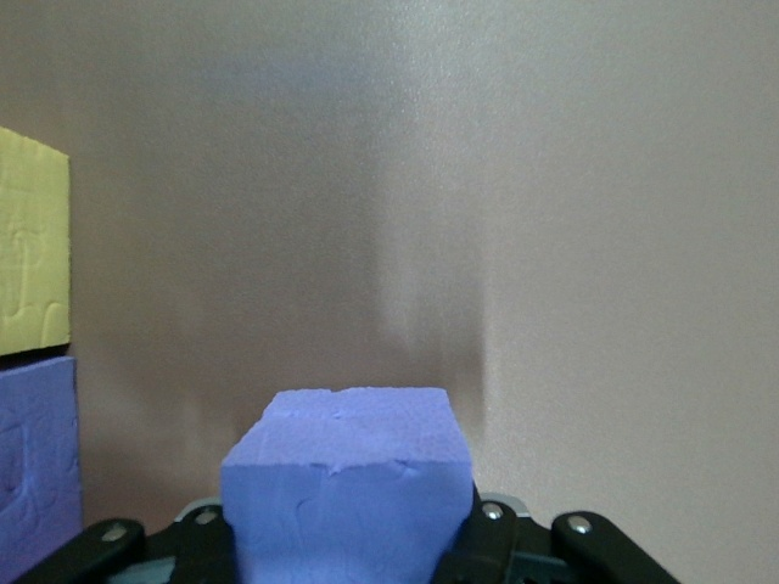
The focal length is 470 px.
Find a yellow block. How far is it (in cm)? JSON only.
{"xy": [31, 250], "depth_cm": 14.2}
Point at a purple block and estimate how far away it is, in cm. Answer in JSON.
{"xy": [347, 488], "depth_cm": 10.7}
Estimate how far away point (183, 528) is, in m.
0.110
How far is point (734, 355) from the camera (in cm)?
18.2
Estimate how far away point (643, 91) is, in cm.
17.7
